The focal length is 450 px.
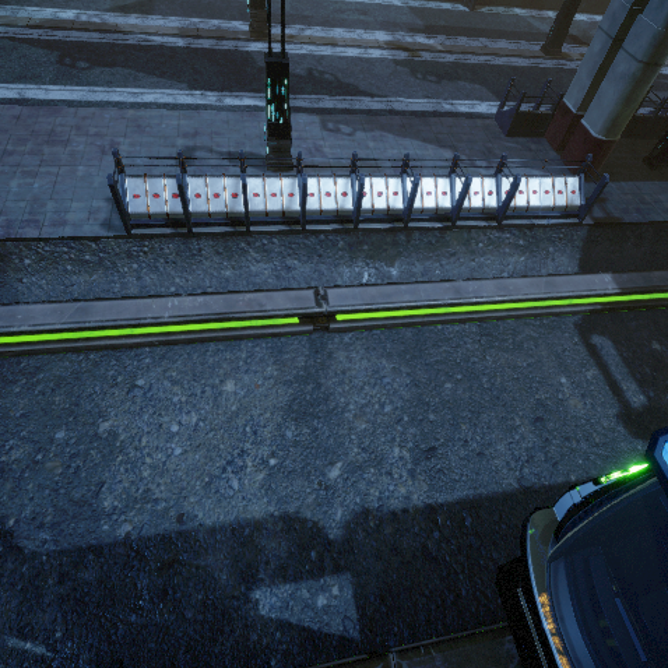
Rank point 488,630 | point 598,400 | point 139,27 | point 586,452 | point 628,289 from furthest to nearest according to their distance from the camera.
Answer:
point 139,27 > point 628,289 > point 598,400 > point 586,452 > point 488,630

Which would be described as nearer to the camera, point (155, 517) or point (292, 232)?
point (155, 517)

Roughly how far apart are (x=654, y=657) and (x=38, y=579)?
26.5 ft

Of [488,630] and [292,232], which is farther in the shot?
[292,232]

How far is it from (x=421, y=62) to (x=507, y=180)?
26.0 feet

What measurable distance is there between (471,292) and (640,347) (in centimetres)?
447

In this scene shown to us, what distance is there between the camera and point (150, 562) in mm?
6891

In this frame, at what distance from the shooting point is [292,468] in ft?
26.1

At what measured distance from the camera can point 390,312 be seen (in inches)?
395

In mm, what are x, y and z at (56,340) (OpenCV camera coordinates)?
(-5319, 147, 8959)

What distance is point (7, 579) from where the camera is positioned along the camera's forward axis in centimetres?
664

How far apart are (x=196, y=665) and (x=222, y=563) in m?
1.31

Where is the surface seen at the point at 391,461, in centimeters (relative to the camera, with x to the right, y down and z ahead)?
(110, 239, 815)

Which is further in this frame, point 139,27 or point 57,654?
point 139,27

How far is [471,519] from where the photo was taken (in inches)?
299

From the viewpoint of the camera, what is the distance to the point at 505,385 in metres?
9.38

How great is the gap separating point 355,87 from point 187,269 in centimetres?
870

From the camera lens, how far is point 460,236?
35.8 feet

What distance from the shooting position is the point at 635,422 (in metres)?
9.06

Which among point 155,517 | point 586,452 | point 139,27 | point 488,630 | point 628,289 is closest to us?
point 488,630

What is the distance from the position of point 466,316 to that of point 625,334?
410 centimetres

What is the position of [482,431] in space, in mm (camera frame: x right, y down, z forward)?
(2990, 1948, 8671)

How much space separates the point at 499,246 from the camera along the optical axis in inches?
439
